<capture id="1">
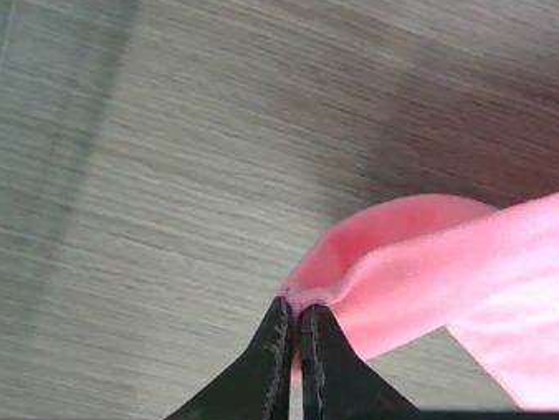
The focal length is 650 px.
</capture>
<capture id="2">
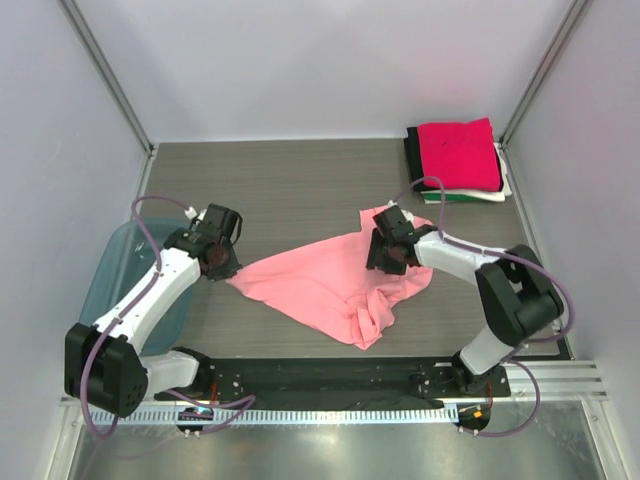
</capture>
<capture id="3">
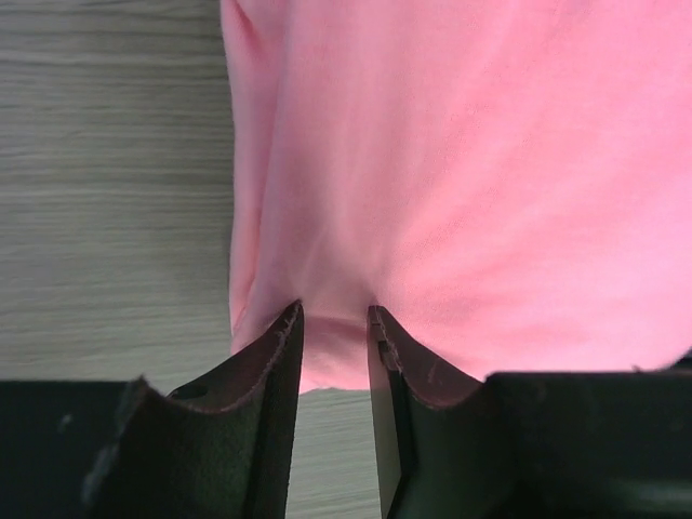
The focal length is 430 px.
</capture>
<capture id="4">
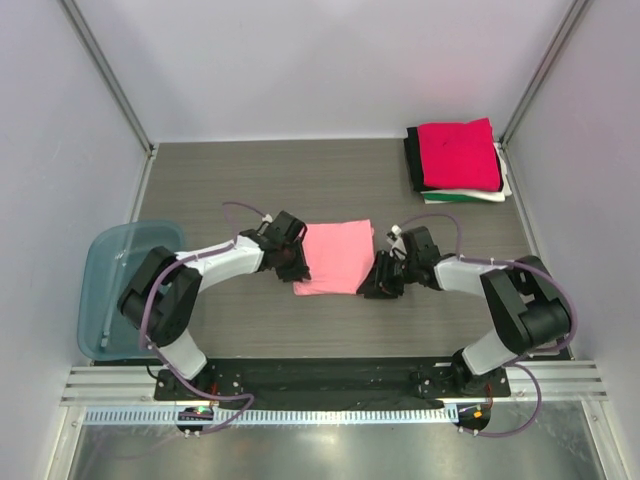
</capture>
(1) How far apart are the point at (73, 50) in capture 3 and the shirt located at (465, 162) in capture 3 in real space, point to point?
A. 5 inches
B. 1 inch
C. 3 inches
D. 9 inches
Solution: A.
